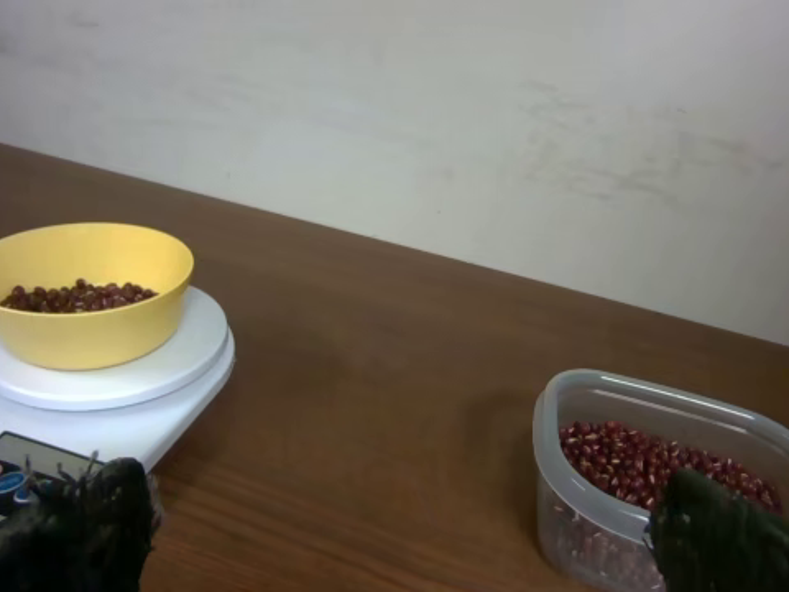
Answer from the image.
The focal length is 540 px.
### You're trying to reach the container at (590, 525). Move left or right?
Right.

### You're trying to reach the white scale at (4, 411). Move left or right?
Left.

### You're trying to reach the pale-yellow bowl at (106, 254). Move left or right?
Left.

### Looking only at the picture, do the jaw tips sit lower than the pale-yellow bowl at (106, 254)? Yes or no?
Yes.

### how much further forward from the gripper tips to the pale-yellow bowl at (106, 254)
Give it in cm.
27.2 cm.

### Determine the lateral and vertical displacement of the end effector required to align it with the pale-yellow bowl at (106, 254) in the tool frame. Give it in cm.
21.2 cm left, then 5.5 cm down.

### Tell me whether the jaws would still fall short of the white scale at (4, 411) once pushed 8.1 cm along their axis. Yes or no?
Yes.

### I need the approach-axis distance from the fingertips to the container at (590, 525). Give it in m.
0.108 m.

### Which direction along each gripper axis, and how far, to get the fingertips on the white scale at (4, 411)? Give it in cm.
22.1 cm left, then 10.6 cm down, then 16.1 cm forward.

